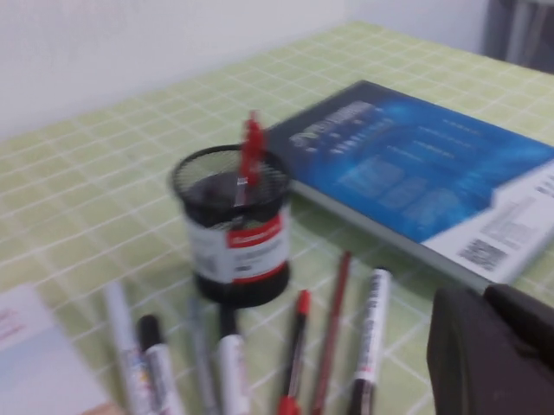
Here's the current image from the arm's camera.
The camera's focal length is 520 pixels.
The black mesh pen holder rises ten centimetres from the table.
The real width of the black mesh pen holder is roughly eight centimetres.
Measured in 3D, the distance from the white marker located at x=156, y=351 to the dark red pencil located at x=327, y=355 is twelve centimetres.
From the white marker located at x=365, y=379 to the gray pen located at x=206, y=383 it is eleven centimetres.
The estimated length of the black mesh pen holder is thirteen centimetres.
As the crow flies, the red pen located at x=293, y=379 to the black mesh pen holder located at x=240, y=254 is nine centimetres.
